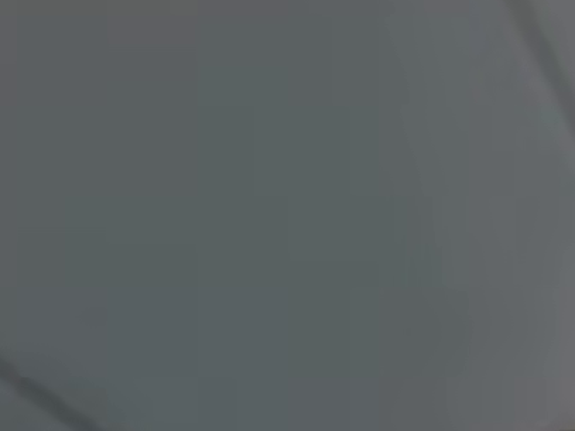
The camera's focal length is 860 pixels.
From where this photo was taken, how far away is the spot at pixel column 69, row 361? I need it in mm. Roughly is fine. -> 502
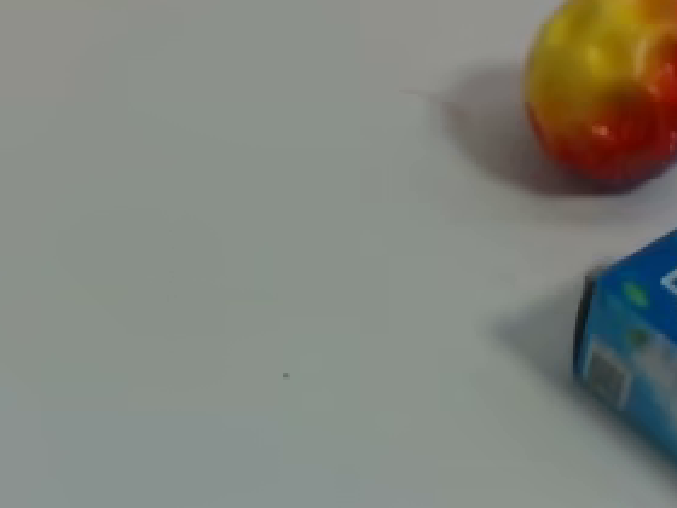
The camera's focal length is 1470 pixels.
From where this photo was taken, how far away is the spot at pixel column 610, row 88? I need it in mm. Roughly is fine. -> 436
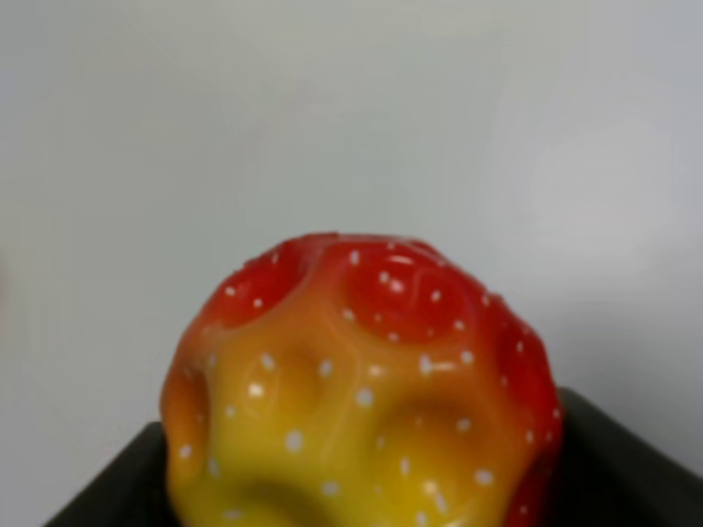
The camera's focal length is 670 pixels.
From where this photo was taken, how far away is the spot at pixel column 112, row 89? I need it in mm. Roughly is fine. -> 273
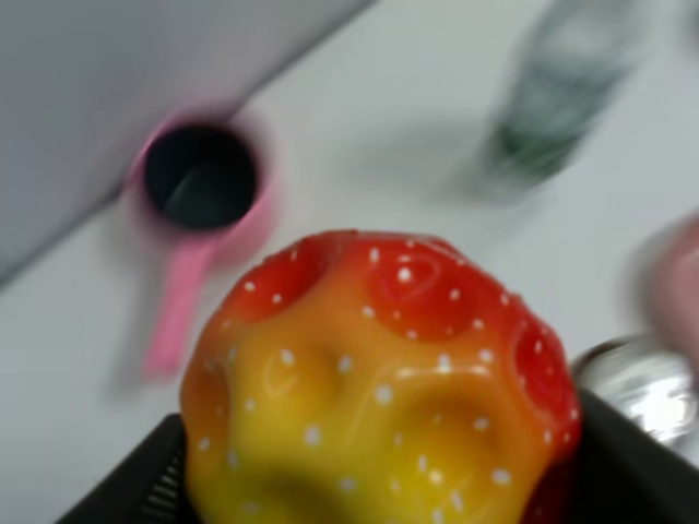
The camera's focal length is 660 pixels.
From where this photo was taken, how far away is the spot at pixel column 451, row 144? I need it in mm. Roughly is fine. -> 403
